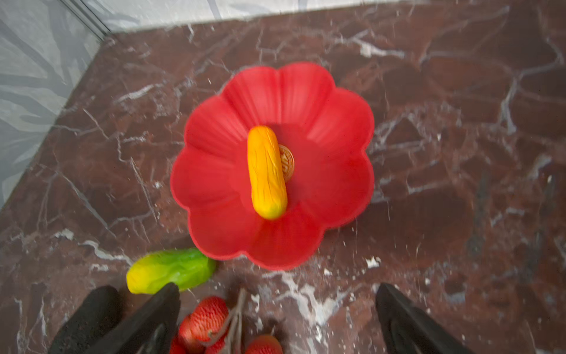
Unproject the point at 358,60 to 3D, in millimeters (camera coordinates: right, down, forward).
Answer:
(129, -172, 313)

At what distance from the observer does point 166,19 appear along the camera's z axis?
1.681 feet

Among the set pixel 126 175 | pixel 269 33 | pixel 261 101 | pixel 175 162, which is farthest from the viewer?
pixel 269 33

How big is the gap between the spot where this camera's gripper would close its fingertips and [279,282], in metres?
0.16

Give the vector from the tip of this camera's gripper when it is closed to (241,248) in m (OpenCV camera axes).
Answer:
(-0.035, 0.020, 0.119)

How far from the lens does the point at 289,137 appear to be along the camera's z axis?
0.968ft

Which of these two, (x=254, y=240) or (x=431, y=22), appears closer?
(x=254, y=240)

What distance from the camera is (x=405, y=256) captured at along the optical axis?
0.21 meters

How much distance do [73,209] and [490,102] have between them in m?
0.66

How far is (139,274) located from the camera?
0.24m

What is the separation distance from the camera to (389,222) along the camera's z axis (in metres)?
0.23

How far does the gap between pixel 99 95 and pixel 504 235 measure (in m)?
0.73

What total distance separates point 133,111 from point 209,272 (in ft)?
1.20

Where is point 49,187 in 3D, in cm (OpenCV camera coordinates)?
(-45.2, 1.8, 39.9)

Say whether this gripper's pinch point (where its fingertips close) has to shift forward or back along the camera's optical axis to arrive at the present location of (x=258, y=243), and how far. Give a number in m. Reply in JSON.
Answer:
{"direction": "forward", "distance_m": 0.129}

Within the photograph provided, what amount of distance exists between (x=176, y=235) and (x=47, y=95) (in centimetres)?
57.0

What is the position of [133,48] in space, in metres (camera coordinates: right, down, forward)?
(-0.349, -0.298, 0.491)

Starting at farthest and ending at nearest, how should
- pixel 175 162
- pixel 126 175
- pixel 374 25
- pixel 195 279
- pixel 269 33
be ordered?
1. pixel 269 33
2. pixel 126 175
3. pixel 374 25
4. pixel 175 162
5. pixel 195 279

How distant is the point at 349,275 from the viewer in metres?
0.22

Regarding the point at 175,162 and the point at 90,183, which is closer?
the point at 175,162

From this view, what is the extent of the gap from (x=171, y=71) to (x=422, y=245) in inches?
20.21

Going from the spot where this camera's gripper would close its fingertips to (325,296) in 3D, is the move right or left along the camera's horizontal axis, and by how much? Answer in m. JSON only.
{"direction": "right", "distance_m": 0.056}

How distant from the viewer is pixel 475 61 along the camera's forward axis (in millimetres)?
265

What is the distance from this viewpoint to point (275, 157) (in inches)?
9.87

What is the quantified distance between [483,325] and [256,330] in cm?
22.1

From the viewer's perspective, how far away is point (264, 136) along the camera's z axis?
10.10 inches

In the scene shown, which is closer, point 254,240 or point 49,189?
point 254,240
